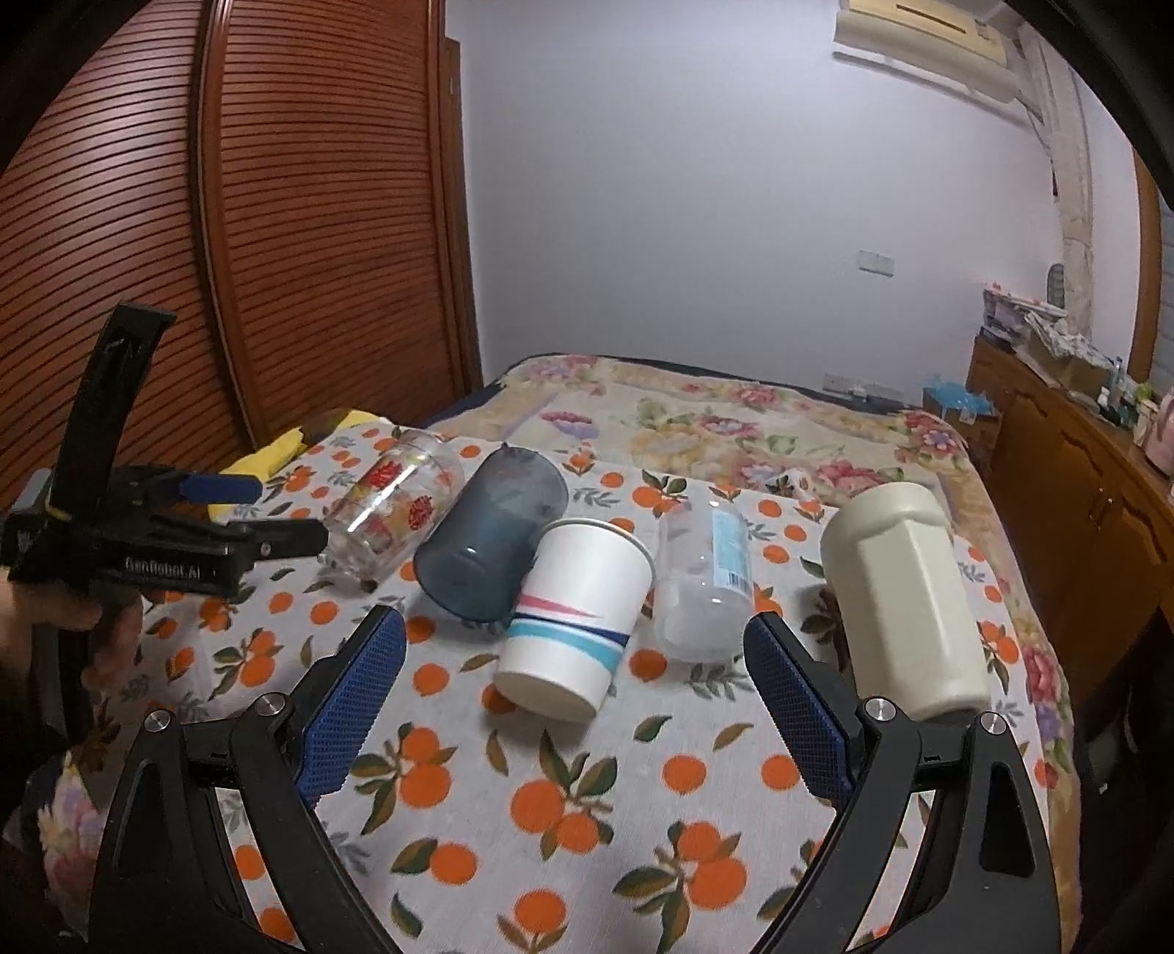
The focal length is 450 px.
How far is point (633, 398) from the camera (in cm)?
119.0
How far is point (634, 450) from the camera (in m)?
0.967
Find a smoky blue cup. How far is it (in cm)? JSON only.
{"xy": [489, 540], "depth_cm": 24.1}
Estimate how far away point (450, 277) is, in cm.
119.4
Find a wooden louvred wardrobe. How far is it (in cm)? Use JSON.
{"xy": [243, 221], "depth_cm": 55.1}
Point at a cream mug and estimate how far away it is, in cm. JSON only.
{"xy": [907, 602], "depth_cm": 17.1}
